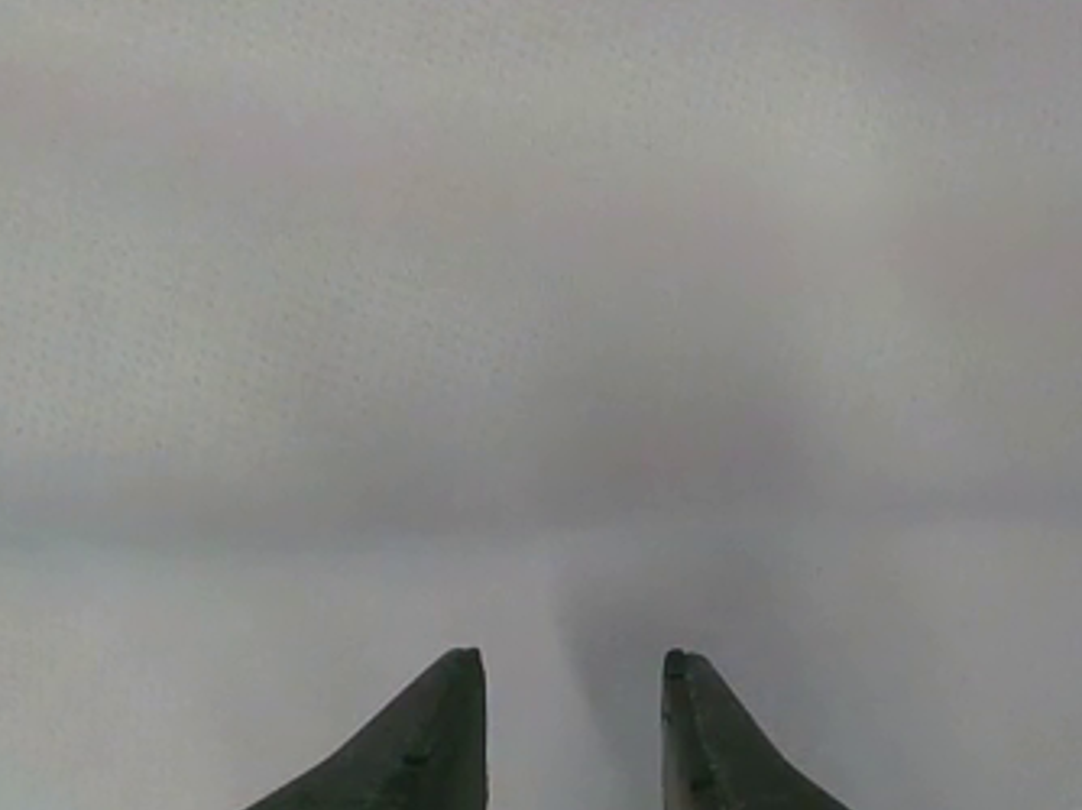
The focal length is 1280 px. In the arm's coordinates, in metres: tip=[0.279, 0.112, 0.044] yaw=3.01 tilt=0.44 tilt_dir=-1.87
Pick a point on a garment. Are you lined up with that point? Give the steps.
Garment: at (966, 244)
Spot straight below the gripper: (561, 557)
Error right in the image ≈ 0.053 m
Error up in the image ≈ 0.042 m
Image right, in the arm's axes = (cos(yaw), sin(yaw)) = (cos(3.01), sin(3.01)) = (-0.991, 0.131)
Image up, in the arm's axes = (-sin(yaw), cos(yaw)) = (-0.131, -0.991)
Move = error right × image right + error up × image up = 0.053 × (-0.991, 0.131) + 0.042 × (-0.131, -0.991) = (-0.058, -0.035) m
Goal = tip + move = (0.279, 0.112) + (-0.058, -0.035) = (0.221, 0.077) m
Length of the move = √((-0.058)² + (-0.035)²) = 0.068 m
Lined up (within 0.02 m)? 0.068 ≥ 0.02, so no
